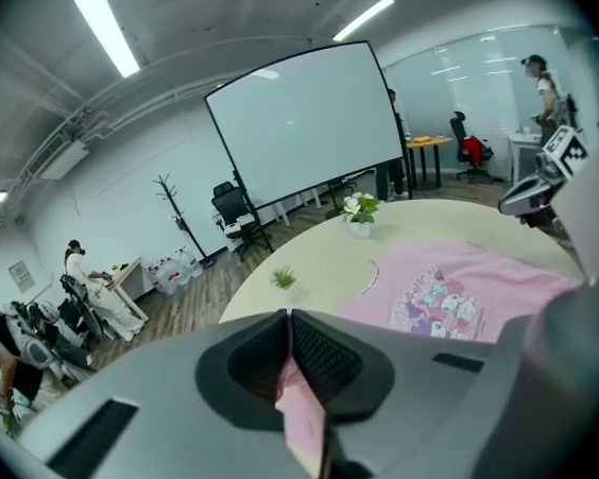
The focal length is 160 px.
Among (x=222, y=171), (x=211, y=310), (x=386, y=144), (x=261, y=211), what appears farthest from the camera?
(x=261, y=211)

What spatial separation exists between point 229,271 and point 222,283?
0.232m

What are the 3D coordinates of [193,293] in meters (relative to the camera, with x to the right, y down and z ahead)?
(-1.497, 0.799, 1.965)

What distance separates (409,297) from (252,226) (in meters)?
2.169

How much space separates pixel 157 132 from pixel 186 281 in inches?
104.40

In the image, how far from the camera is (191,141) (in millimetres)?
2087

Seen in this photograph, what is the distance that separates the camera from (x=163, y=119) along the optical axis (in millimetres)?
1735

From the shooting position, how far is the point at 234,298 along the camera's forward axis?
1.616 ft

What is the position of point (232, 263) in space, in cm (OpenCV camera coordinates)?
(-104.6, 39.1, 235.7)

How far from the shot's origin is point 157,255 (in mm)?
2247

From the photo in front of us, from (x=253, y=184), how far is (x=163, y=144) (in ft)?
7.915

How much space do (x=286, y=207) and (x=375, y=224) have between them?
2.886 m

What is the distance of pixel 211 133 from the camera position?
2.208 metres

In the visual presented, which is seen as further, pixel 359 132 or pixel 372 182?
pixel 372 182

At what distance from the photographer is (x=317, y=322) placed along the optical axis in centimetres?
8.9

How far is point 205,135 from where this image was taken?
7.107 feet

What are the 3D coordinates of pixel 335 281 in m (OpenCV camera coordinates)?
(0.096, 0.114, 0.421)

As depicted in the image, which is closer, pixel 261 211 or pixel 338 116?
pixel 338 116

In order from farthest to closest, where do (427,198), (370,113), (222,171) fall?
1. (222,171)
2. (427,198)
3. (370,113)

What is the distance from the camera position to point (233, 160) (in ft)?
3.148

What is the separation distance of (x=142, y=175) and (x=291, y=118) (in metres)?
2.735

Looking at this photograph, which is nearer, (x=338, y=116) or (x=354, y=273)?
(x=354, y=273)

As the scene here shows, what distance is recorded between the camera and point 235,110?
0.802m
